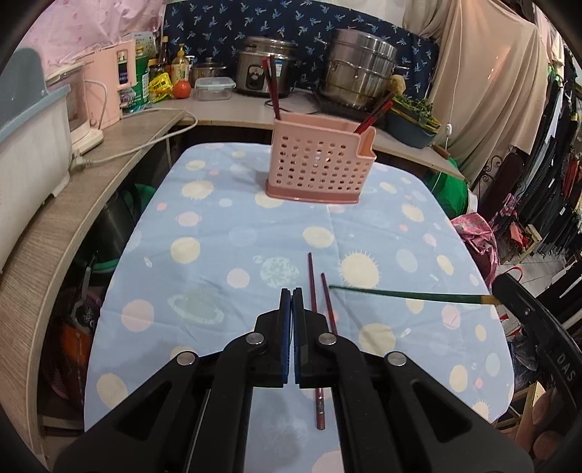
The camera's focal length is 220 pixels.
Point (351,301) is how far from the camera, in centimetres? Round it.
28
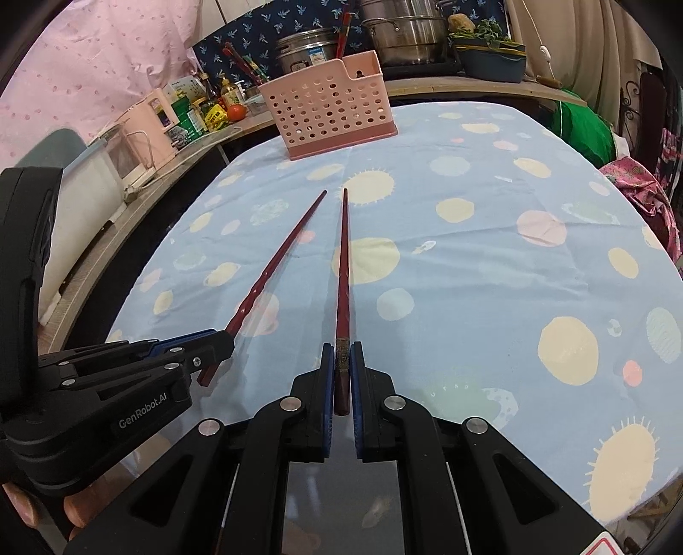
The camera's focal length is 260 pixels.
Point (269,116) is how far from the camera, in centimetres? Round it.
64
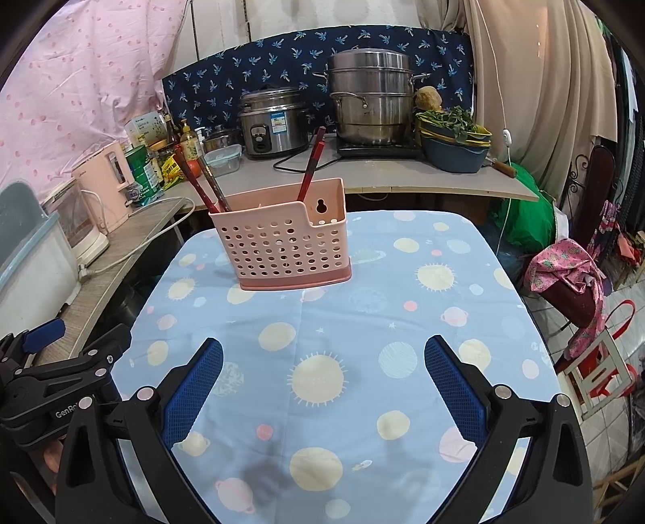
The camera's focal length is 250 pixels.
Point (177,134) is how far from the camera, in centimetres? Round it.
85
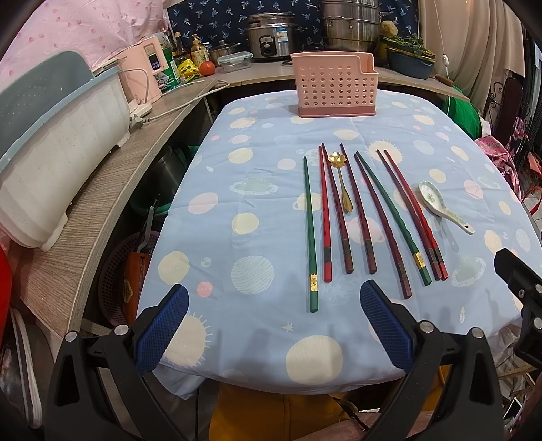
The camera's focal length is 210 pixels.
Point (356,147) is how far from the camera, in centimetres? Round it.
33
